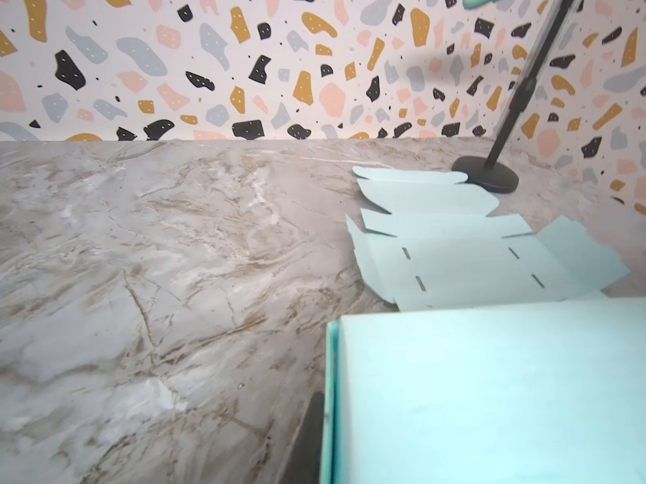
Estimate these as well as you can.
Work out whether the surface at column 160, row 184 or the surface at column 72, row 111 is the more distant one. Answer in JSON. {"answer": "surface at column 72, row 111"}
Work out whether the surface at column 210, row 273 or the surface at column 29, row 125 is the more distant one. Answer in JSON. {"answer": "surface at column 29, row 125"}
Work out whether the surface at column 488, row 82 or the surface at column 174, row 257 is the more distant one. Answer in JSON. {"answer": "surface at column 488, row 82"}
Give me the depth of the surface at column 122, row 88. In inches, please. Answer in JSON. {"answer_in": 17.5}
Now find how far the surface at column 160, row 184 is from the surface at column 174, row 257. In inches, please. Answer in JSON. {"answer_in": 5.6}
Taking depth into account, what's the distance between the surface at column 72, row 111 and the surface at column 122, row 88? In inches, please. Answer in JSON. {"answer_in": 3.1}
Tell me how far it is between the surface at column 488, row 82 and the surface at column 210, row 273. In inches, please. Answer in JSON. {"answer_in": 29.5}
